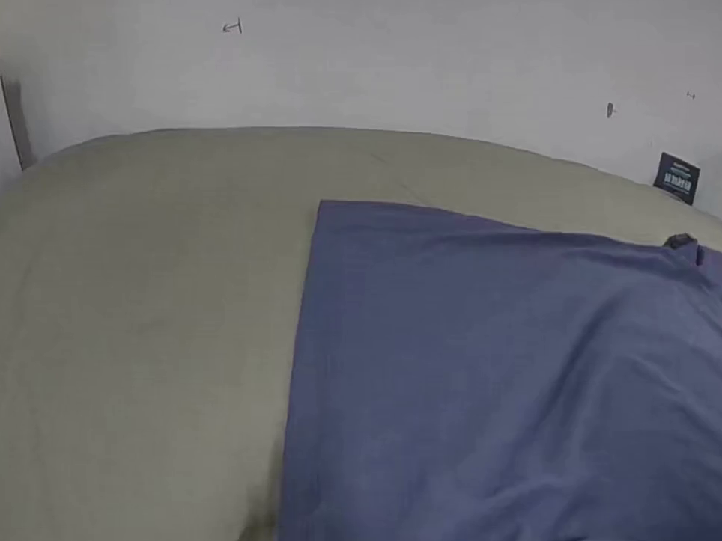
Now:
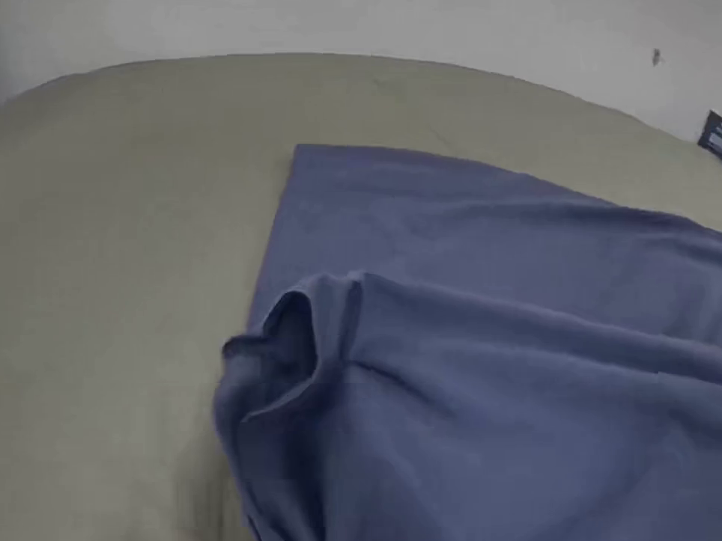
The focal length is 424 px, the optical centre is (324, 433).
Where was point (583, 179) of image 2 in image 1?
[526, 217]
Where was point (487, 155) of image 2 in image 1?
[453, 205]
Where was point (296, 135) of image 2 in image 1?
[316, 193]
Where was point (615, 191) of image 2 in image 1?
[552, 224]
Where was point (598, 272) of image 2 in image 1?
[530, 275]
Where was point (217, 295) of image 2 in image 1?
[281, 284]
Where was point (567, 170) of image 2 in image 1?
[514, 212]
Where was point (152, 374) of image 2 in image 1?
[246, 321]
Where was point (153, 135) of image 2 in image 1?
[206, 189]
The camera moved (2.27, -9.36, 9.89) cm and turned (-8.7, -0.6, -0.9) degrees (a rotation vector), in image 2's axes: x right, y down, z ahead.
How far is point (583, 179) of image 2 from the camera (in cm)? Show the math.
Same point in image 1: (526, 217)
Lens distortion: too large to triangulate
Depth by eye ≈ 29.5 cm
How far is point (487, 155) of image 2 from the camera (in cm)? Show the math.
Same point in image 1: (453, 205)
Lens distortion: too large to triangulate
Depth by eye ≈ 29.6 cm
